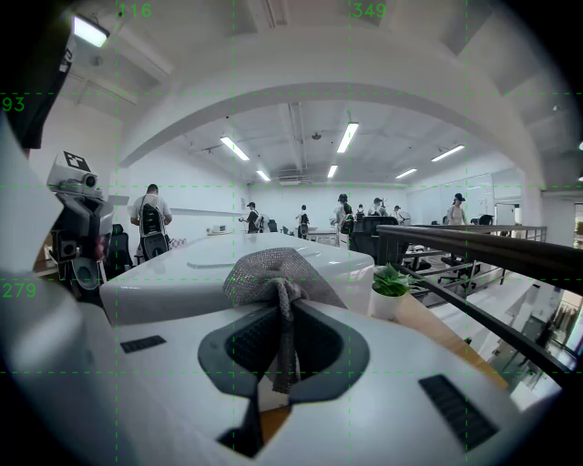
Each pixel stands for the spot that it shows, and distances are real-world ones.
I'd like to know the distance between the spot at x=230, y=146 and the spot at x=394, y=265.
3.63 meters
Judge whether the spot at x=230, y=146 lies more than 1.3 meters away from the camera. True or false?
true
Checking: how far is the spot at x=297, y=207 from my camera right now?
5.77 meters
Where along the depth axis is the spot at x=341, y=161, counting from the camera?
5.02 meters
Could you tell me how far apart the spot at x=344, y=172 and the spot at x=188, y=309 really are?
6.49 meters
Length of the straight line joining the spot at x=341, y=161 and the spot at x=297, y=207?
2.63 meters
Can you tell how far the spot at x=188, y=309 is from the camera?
0.09 meters
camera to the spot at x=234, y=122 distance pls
2.54 meters
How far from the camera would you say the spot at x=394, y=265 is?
0.79 meters
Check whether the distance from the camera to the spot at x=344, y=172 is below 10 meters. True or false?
true
